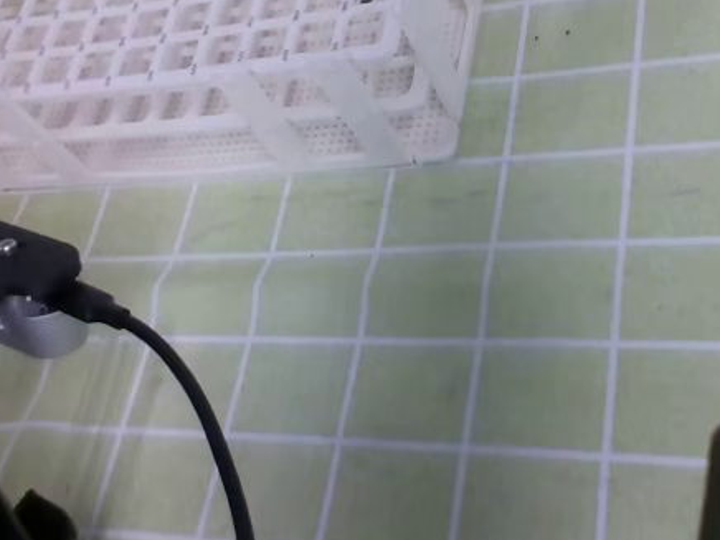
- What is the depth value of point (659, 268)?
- about 13.3 inches
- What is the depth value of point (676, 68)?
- about 14.8 inches
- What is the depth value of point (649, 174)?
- about 14.1 inches
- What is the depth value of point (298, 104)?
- about 15.1 inches
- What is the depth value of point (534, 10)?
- about 16.4 inches
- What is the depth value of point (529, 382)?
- about 13.3 inches
